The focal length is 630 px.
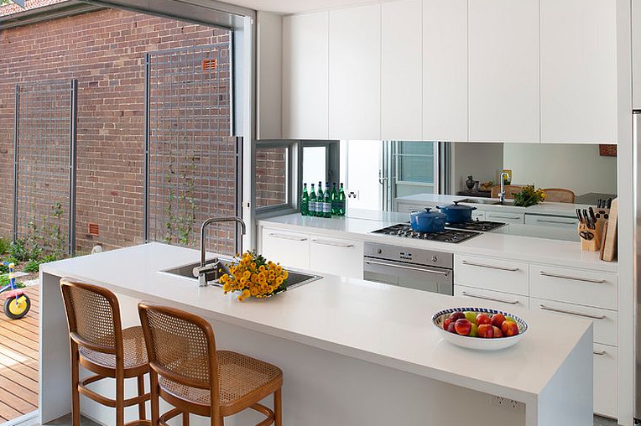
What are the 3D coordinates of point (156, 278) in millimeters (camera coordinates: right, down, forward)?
(-798, 321, 3059)

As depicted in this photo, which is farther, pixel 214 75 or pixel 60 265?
pixel 214 75

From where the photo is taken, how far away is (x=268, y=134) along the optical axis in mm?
5083

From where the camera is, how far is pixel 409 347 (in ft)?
6.71

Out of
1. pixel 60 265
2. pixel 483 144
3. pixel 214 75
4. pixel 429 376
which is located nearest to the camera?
pixel 429 376

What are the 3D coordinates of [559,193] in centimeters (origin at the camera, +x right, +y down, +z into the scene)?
(156, -13, 411)

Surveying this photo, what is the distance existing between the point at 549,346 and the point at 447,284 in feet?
6.33

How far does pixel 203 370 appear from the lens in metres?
2.18

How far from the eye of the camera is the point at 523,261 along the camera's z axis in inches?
145

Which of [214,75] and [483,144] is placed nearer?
[483,144]

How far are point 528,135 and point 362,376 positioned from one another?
2.25 metres

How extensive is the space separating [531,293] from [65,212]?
228 inches

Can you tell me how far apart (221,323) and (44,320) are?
1.27m

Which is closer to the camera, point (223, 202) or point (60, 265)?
point (60, 265)

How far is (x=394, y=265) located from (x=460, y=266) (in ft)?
1.59

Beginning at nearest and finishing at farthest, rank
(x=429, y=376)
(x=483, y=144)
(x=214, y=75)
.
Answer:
(x=429, y=376), (x=483, y=144), (x=214, y=75)

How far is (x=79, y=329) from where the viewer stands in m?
2.75

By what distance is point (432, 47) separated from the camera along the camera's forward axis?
4.28 meters

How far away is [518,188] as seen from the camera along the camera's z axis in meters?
4.28

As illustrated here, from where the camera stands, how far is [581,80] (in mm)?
3697

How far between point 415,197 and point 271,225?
115cm

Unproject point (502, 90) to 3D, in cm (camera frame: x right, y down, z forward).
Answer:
(115, -77, 400)

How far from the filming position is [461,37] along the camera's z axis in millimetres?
4152
